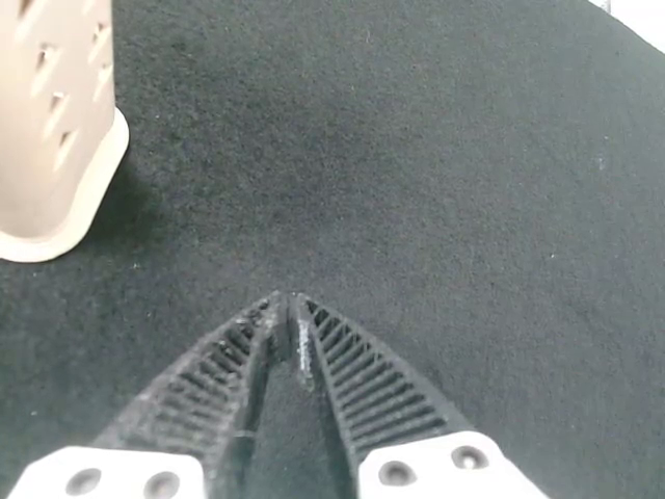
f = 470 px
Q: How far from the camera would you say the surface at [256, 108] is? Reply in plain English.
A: Depth: 25.1 cm.
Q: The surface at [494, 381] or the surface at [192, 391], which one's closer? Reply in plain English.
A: The surface at [192, 391], by the look of it.
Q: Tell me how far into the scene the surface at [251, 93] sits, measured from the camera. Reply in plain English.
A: I'd say 25.4 cm.
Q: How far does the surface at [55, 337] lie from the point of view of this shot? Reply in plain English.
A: The camera is 18.0 cm from the surface at [55, 337].
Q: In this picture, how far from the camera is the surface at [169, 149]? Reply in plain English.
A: I'd estimate 22.6 cm.
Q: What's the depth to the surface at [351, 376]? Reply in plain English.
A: It's 10.3 cm away.
